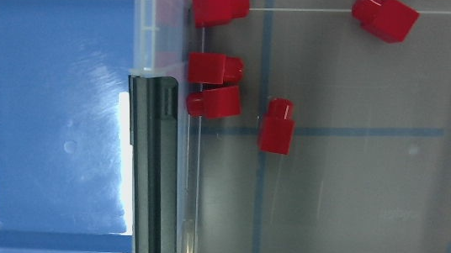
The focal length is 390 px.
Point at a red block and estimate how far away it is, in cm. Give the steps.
Position in the image: (388, 18)
Edges: (356, 0), (409, 31)
Size in pixels = sqrt((409 - 356)^2 + (31 - 0)^2) = 61 px
Physical size: about 5.9 cm
Depth = focal length * physical size / size in pixels = 390 * 5.9 / 61 = 37.7 cm
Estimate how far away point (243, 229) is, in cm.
48.4
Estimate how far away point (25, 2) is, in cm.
43.3
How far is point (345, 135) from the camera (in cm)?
44.9
